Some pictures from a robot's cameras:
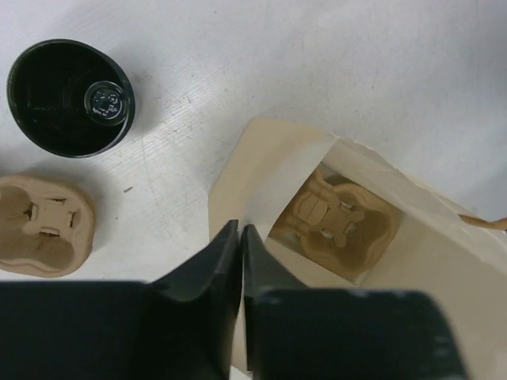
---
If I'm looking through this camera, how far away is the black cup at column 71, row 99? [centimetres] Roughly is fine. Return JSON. {"result_cm": 31}
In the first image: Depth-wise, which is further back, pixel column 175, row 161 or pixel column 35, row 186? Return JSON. {"result": "pixel column 175, row 161"}
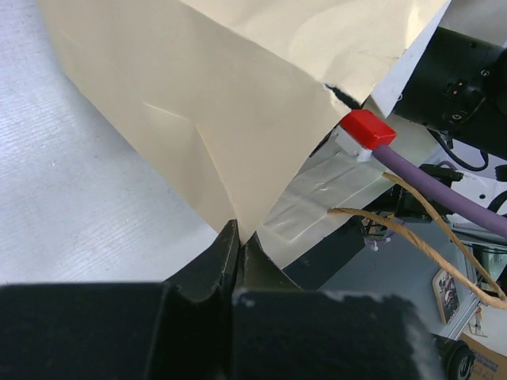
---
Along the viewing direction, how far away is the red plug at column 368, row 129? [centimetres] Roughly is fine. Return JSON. {"result_cm": 12}
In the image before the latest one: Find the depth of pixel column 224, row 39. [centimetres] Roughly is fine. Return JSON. {"result_cm": 34}
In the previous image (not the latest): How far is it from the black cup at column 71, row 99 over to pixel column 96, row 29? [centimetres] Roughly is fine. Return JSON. {"result_cm": 8}
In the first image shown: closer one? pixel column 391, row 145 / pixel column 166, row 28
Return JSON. {"result": "pixel column 166, row 28"}
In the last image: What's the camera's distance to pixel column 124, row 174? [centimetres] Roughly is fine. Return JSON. {"result_cm": 33}
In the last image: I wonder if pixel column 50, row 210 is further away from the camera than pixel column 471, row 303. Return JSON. {"result": false}
